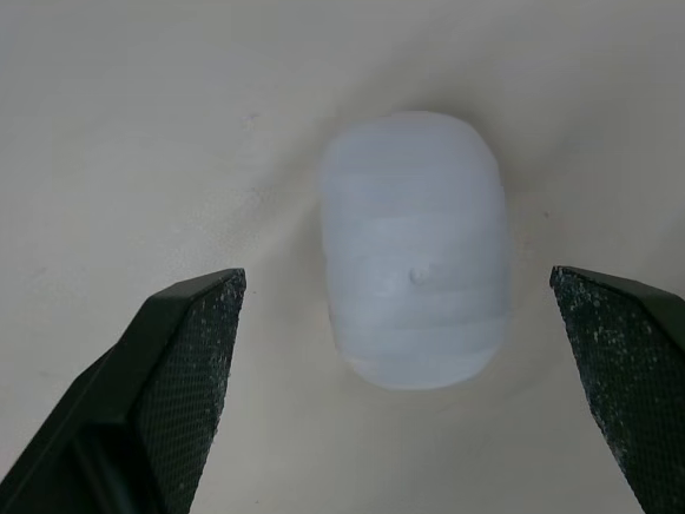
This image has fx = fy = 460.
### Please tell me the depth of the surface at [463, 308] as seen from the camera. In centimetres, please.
9.2 centimetres

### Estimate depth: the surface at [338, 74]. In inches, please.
4.7 inches

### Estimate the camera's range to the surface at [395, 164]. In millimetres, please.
94 millimetres

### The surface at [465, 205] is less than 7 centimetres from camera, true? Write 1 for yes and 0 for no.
0

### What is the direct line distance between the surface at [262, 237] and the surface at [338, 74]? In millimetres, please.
48 millimetres

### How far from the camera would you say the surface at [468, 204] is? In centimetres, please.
9.2 centimetres

